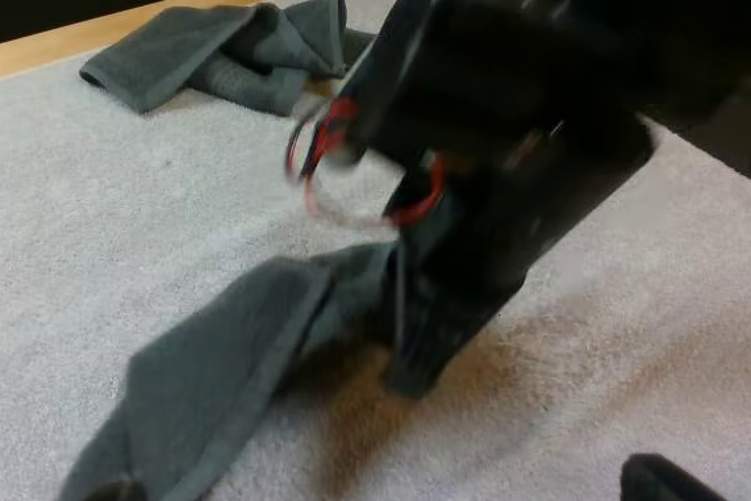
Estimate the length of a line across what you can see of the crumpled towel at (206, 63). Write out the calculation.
Real size ~ 21.1 cm
Endpoints: (79, 74), (344, 52)
Size in the image = sqrt((344 - 79)**2 + (74 - 52)**2) = 266 px
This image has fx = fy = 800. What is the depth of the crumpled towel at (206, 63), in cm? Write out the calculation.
Distance from the camera = focal length * real size / size in the image = 800 * 21.1 / 266 = 63.5 cm
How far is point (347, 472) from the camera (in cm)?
42.8
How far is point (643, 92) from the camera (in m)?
0.274
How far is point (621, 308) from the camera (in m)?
0.540
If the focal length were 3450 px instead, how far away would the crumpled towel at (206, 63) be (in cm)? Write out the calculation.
Distance from the camera = focal length * real size / size in the image = 3450 * 21.1 / 266 = 273.7 cm
